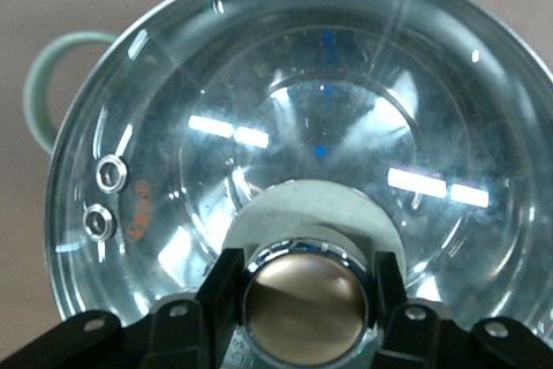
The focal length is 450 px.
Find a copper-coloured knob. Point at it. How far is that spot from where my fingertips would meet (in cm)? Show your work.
Where the fingertips would meet: pixel (308, 290), depth ≈ 16.4 cm
Copper-coloured knob: pixel (305, 300), depth ≈ 14.1 cm
Ahead = object depth − fingertip depth = 14.1 − 16.4 = -2.3 cm
Right of the fingertips ≈ 0.1 cm
Down from the fingertips ≈ -0.6 cm
Total distance = √(ahead² + right² + down²) = √((-2.3)² + 0.1² + (-0.6)²) = 2.4 cm
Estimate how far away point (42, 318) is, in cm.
35.7
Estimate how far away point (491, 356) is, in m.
0.101
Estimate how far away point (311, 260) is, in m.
0.140
